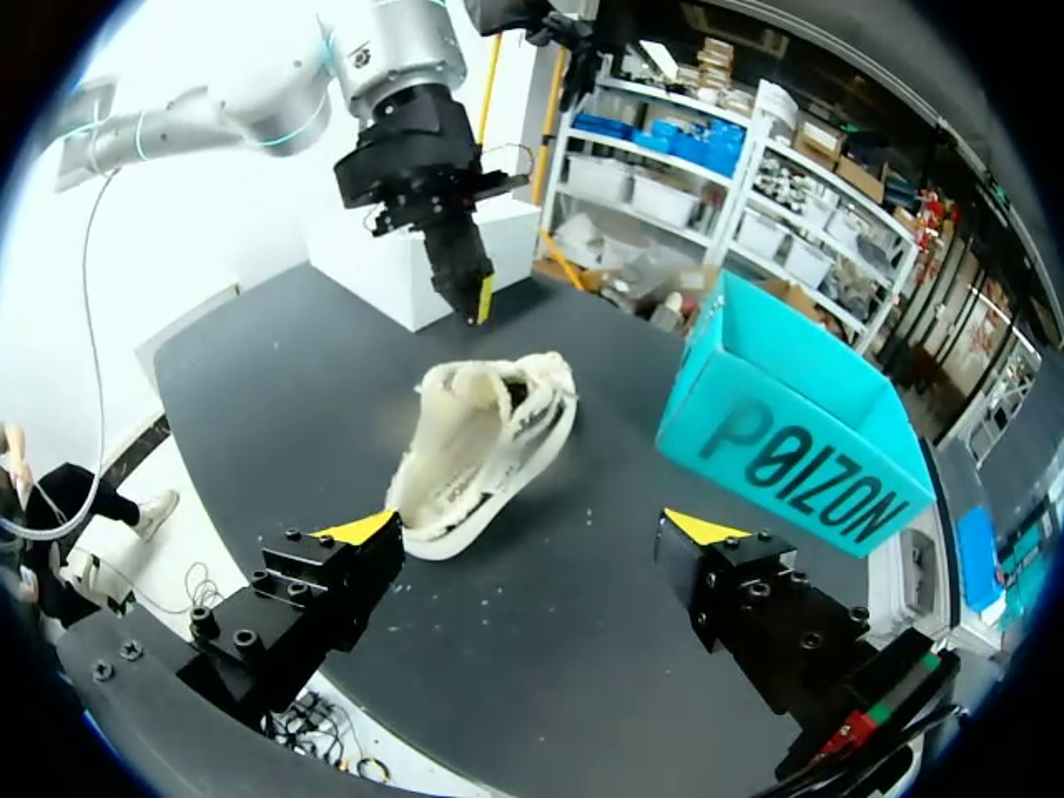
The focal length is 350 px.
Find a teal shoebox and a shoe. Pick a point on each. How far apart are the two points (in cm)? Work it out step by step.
Teal shoebox: pixel (782, 414), depth ≈ 28.6 cm
Shoe: pixel (516, 436), depth ≈ 28.8 cm
Difference across the image ≈ 26.2 cm
Depth difference = 28.8 - 28.6 = 0.2 cm
Straight-line distance = sqrt(difference across the image^2 + depth difference^2) = sqrt(26.2^2 + 0.2^2) = 26.2 cm
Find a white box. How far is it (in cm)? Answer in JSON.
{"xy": [807, 261], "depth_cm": 149.0}
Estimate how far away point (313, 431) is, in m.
0.336
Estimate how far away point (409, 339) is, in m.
0.473
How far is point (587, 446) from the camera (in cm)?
38.9
